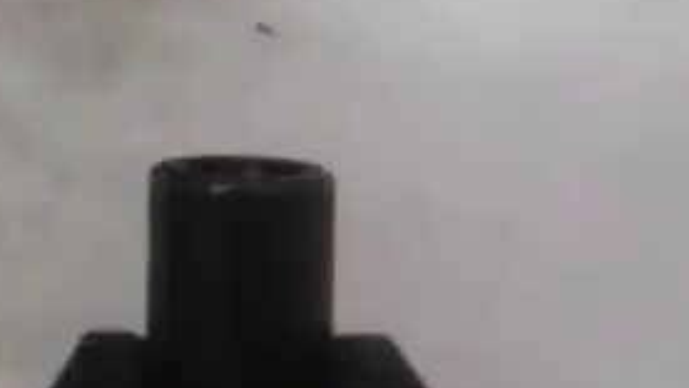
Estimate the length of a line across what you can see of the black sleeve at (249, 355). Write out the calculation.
True size ~ 1.7 cm
Opposite edges: (145, 355), (332, 355)
Size in pixels = 332 - 145 = 187 px
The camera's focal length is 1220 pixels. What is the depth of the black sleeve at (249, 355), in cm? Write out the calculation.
Distance from the camera = focal length * true size / size in pixels = 1220 * 1.7 / 187 = 11.1 cm
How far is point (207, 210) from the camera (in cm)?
10.8
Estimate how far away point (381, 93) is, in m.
0.312
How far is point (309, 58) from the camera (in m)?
0.317
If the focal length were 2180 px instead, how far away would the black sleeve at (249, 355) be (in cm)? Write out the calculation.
Distance from the camera = focal length * true size / size in pixels = 2180 * 1.7 / 187 = 19.8 cm
